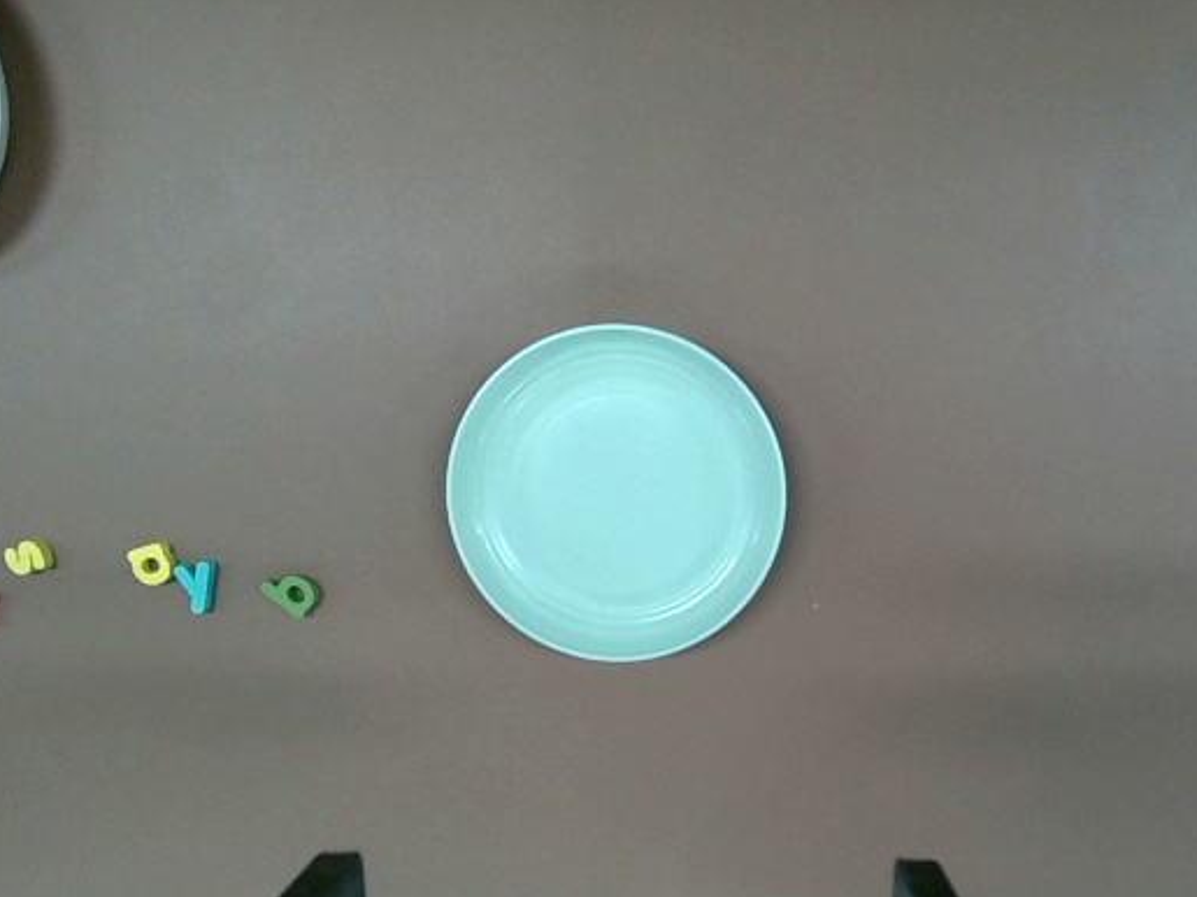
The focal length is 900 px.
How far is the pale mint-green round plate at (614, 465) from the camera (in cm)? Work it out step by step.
Actual size ≈ 19.7 cm
Opposite edges: (447, 493), (784, 493)
Size in the image = 784 - 447 = 337 px
Depth = focal length * actual size / size in the image = 900 * 19.7 / 337 = 52.6 cm
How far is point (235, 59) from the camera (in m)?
0.505
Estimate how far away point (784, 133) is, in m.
0.502
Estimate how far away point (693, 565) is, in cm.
55.0
